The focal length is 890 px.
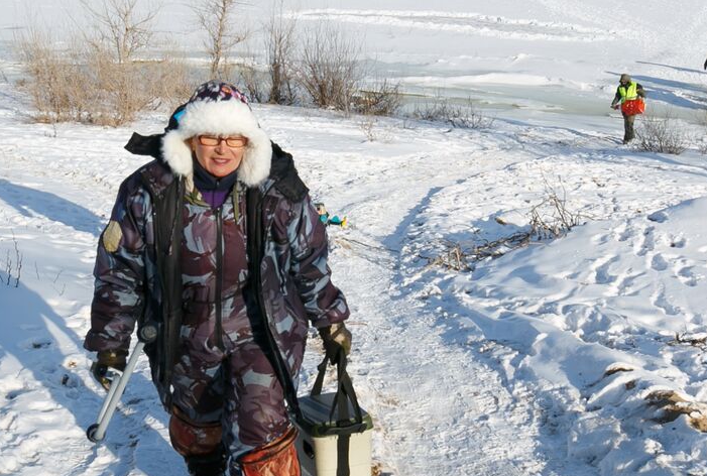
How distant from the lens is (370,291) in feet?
25.0

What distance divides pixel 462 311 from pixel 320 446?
3.56 metres

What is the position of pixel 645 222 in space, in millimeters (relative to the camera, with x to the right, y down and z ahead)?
(2912, -163, 8604)

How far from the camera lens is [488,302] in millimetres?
7092

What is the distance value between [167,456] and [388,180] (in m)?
8.04

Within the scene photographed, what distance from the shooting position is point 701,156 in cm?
1493

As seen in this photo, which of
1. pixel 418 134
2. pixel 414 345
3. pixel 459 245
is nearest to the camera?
pixel 414 345

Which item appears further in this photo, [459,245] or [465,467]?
[459,245]

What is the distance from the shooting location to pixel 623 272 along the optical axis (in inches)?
291

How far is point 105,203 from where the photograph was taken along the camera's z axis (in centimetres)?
1032

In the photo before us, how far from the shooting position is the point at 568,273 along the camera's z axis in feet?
24.6

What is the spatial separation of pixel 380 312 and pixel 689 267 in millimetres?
2697

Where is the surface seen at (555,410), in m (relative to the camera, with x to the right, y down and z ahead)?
(1.18, 1.02, 5.09)

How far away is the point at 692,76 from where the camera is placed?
23.8 meters

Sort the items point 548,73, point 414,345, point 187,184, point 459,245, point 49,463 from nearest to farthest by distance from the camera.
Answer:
1. point 187,184
2. point 49,463
3. point 414,345
4. point 459,245
5. point 548,73

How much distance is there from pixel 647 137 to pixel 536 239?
8.16 meters

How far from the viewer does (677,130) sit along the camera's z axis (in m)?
17.4

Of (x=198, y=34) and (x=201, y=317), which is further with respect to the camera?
(x=198, y=34)

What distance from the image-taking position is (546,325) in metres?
6.30

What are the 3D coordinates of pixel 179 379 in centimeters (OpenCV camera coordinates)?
(-64, 53, 344)

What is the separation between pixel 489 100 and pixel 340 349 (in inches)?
741

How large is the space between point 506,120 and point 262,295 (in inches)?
616

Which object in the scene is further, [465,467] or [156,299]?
[465,467]
